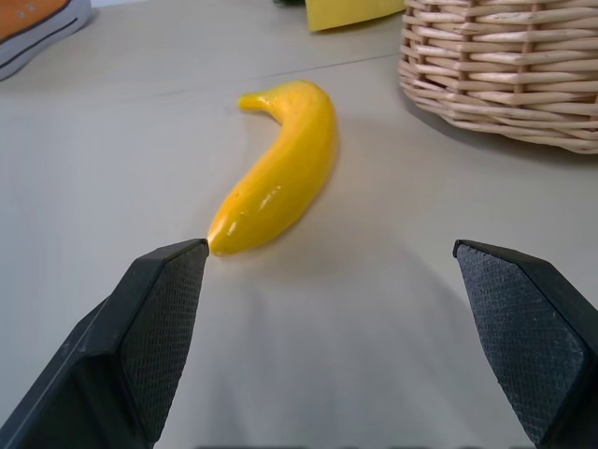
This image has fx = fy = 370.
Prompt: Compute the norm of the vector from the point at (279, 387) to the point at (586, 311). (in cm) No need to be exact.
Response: 8 centimetres

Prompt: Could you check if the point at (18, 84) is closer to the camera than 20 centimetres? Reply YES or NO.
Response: NO

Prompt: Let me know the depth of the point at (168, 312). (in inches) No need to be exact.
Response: 3 inches

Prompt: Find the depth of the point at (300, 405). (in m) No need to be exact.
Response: 0.11 metres

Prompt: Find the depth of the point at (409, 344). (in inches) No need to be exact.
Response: 5 inches

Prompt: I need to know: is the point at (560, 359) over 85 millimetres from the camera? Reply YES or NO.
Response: NO

